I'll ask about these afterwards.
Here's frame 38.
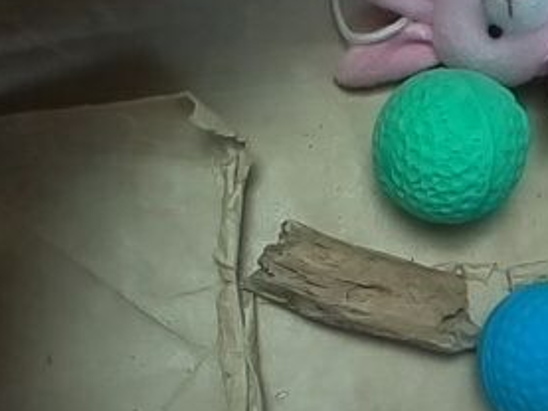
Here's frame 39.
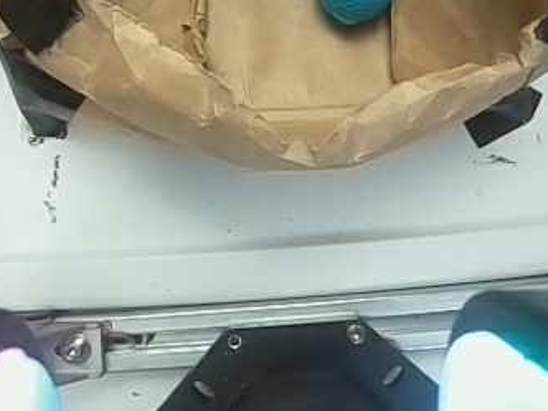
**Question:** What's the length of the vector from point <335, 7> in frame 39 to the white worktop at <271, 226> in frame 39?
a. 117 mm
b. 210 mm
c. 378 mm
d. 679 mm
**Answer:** a

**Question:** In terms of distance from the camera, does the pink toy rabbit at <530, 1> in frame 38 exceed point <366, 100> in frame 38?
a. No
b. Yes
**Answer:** a

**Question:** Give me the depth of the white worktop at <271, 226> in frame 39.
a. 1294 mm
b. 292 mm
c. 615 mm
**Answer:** b

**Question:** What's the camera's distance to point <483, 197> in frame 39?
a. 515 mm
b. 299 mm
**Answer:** b

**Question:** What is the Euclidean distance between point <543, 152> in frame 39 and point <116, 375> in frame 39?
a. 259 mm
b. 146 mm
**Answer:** a

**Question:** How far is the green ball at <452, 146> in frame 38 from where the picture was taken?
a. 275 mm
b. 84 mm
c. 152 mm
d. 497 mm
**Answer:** c

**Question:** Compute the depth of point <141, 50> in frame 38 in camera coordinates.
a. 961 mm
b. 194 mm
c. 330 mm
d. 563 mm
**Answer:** b

